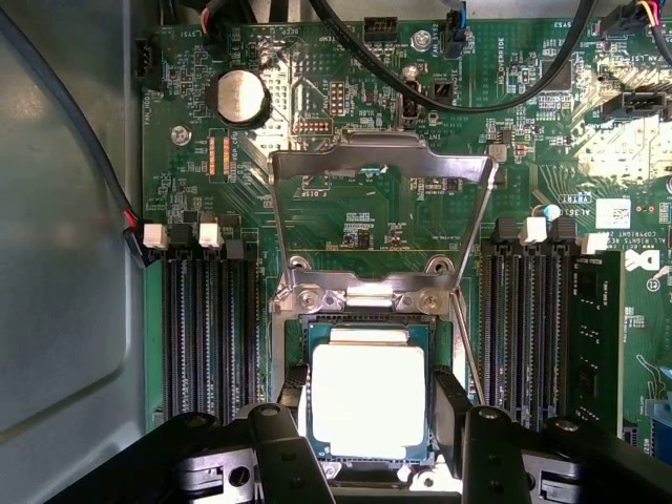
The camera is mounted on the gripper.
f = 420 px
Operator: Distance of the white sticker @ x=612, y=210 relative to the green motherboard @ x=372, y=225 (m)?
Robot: Approx. 0.093 m.
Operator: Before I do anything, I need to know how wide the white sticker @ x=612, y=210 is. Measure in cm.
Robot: Approx. 1.3 cm.
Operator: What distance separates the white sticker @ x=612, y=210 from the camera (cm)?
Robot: Approx. 15.8 cm.
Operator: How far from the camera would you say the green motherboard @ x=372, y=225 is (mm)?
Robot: Approx. 162 mm.
